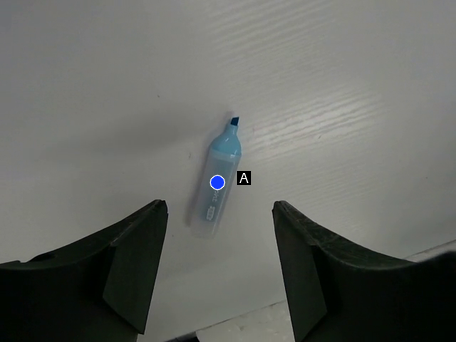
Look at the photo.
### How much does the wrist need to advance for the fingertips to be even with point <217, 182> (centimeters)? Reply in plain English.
Close to 4 cm.

